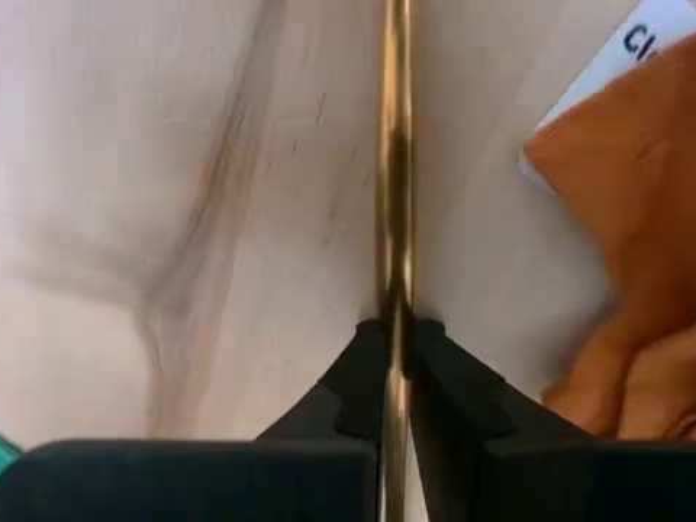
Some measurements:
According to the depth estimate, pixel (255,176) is 0.09 m from the camera.
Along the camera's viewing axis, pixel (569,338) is 0.10 m out.
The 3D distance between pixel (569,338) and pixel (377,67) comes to 0.07 m.
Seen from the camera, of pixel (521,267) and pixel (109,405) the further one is pixel (109,405).
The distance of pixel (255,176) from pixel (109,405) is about 0.08 m.
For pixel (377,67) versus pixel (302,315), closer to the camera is pixel (377,67).
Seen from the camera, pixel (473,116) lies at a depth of 0.08 m.
